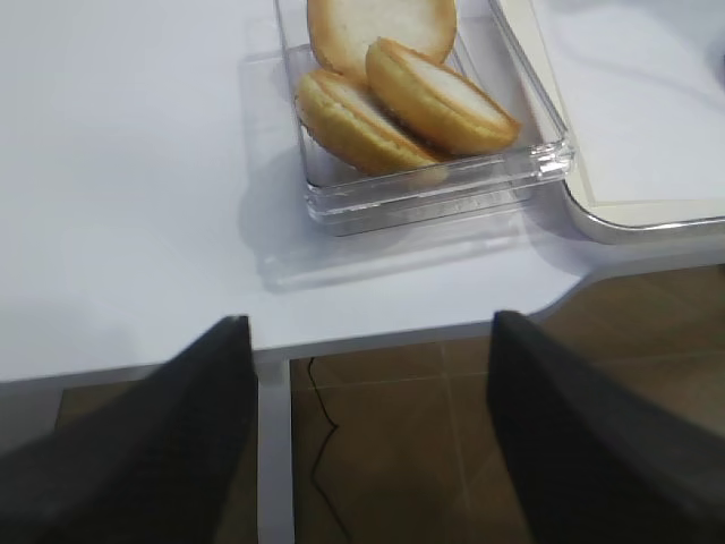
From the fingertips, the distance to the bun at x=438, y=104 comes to 19 centimeters.
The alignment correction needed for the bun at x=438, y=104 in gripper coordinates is 4 centimeters to the right and 4 centimeters up.
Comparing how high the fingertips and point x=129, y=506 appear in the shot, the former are higher.
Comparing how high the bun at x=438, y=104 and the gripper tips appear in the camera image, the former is higher.
